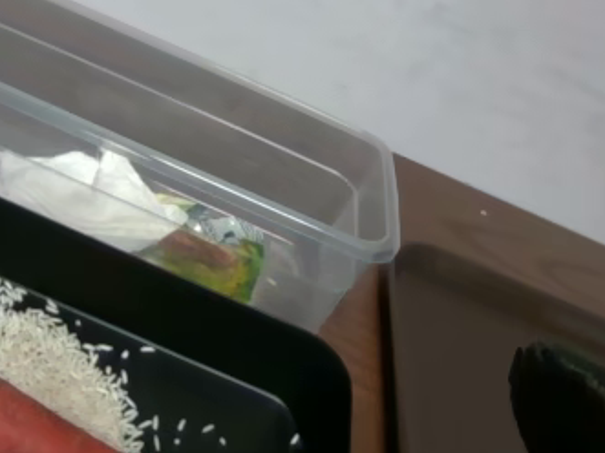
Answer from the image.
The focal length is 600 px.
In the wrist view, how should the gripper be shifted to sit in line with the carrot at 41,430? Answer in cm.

Left: 7.0 cm / down: 11.1 cm

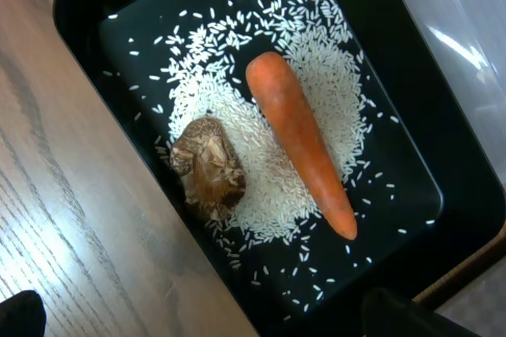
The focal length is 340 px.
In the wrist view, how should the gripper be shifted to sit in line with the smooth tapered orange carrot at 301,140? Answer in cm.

Right: 6.3 cm / up: 0.3 cm

